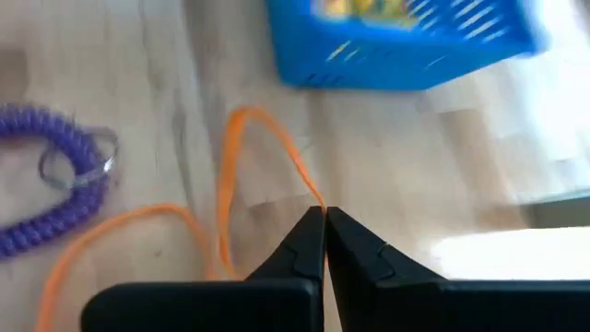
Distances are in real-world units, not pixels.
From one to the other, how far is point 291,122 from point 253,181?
34mm

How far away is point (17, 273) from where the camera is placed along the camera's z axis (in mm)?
90

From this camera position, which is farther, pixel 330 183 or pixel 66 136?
pixel 330 183

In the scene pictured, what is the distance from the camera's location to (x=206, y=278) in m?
0.11

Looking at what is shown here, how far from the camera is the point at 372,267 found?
0.207 feet

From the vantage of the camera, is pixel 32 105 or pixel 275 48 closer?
pixel 32 105

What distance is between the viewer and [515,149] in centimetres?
19.3

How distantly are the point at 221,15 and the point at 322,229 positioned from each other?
11.7 cm

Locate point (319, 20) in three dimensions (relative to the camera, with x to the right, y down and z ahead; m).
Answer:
(0.005, -0.042, 0.086)

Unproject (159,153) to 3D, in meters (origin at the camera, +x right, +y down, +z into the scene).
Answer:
(-0.055, -0.005, 0.115)

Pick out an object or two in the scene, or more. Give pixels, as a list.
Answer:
- orange band (230, 157)

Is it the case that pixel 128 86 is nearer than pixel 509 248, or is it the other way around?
pixel 128 86

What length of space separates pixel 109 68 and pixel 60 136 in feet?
0.12

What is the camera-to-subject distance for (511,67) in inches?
8.61

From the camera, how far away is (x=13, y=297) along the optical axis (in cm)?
8.8

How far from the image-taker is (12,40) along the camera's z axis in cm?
10.8

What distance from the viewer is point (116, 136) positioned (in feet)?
0.36

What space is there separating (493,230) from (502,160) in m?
0.05
